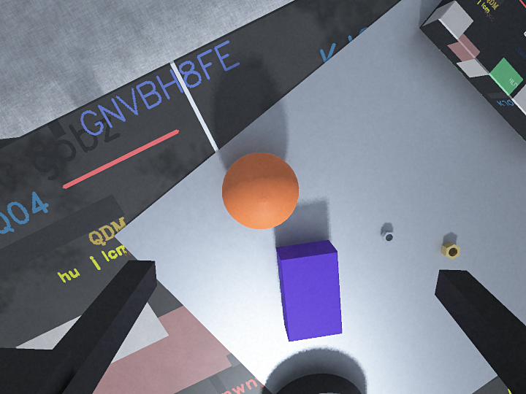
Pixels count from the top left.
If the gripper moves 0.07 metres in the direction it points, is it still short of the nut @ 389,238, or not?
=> yes
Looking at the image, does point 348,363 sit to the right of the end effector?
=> yes
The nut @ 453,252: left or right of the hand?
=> Right, that's it.
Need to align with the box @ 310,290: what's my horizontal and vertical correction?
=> Adjust 0.022 metres to the right and 0.085 metres down.
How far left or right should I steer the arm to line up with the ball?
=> 0.017 metres to the left, more or less.
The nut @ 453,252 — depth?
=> Depth: 0.311 metres.
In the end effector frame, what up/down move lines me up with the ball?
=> A correction of 0.007 metres up.
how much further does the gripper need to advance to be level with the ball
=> The ball: 0.096 metres.
